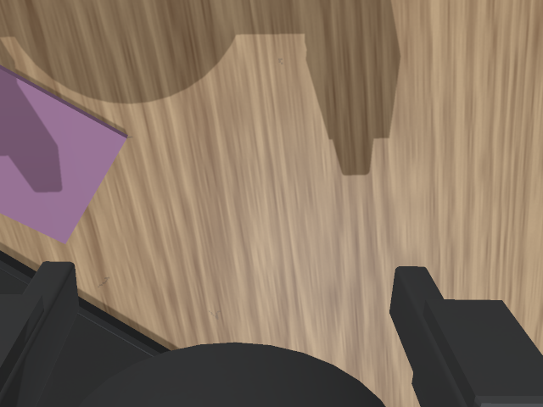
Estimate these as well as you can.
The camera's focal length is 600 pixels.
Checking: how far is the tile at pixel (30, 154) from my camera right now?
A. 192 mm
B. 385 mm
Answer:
A
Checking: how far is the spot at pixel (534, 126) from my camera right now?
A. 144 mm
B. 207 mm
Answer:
B
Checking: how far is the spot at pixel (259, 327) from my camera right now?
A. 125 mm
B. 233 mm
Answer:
B
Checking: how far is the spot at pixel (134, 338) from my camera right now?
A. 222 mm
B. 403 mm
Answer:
A
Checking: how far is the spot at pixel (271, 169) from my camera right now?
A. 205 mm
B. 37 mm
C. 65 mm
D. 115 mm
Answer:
A
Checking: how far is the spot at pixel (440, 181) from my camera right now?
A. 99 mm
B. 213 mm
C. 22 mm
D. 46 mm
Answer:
B
